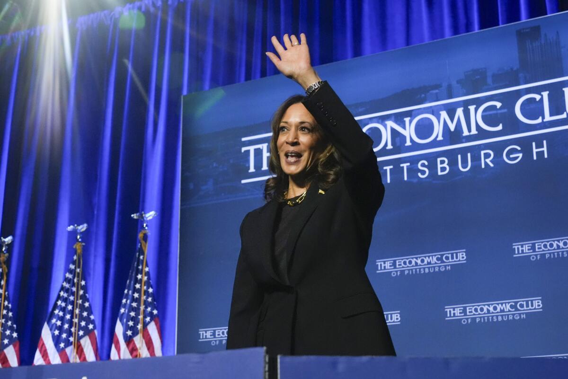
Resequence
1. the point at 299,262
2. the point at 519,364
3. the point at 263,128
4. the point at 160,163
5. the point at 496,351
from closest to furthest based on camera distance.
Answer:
1. the point at 519,364
2. the point at 299,262
3. the point at 496,351
4. the point at 263,128
5. the point at 160,163

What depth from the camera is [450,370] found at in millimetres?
929

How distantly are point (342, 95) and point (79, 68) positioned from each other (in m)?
2.66

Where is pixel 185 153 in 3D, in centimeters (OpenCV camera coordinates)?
(-57, -21, 449)

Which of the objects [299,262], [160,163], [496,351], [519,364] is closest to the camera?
[519,364]

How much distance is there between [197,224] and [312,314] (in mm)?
2918

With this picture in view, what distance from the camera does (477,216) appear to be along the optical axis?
3527mm

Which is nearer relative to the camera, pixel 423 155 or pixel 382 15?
pixel 423 155

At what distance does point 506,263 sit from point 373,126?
97 cm

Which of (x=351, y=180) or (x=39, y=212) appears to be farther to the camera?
(x=39, y=212)

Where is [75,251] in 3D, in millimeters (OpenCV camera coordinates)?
(-1461, 435, 5461)

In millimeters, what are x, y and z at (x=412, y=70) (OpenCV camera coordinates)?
(638, -590, 3863)

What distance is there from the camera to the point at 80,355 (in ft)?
16.1

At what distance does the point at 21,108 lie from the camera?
6.06m

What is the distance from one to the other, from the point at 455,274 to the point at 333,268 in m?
2.12

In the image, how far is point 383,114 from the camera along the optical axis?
3.90m

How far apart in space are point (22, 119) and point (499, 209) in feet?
13.1

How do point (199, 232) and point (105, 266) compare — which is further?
point (105, 266)

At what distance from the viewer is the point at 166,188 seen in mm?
5195

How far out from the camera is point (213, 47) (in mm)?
5242

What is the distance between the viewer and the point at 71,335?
5.02 metres

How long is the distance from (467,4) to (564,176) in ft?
4.64

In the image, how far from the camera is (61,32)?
6.05 m
